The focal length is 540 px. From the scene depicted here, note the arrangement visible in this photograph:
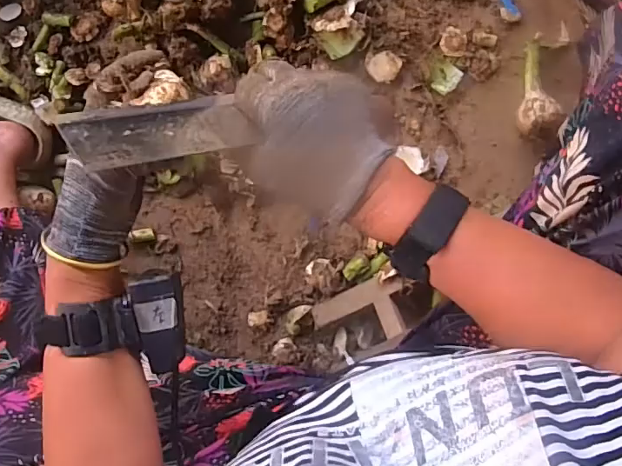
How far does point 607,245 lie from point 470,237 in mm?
99

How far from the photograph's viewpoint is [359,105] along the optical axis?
33.7cm

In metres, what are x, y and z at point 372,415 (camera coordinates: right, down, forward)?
(0.037, 0.107, 0.302)

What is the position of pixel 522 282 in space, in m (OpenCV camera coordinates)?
(0.132, 0.033, 0.315)

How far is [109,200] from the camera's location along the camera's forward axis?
321mm

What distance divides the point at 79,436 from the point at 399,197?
259mm

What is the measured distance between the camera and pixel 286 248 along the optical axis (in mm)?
679

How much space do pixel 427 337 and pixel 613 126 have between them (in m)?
0.23

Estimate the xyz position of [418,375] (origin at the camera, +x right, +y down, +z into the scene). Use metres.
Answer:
(0.063, 0.083, 0.301)

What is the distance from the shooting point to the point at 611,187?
0.29m

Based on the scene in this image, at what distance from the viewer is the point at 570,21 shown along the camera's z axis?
1.890 ft

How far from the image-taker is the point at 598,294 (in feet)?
0.99

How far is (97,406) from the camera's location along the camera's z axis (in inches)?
12.71

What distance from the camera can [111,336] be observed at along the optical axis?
0.34 metres

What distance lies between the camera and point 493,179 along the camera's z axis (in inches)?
25.21
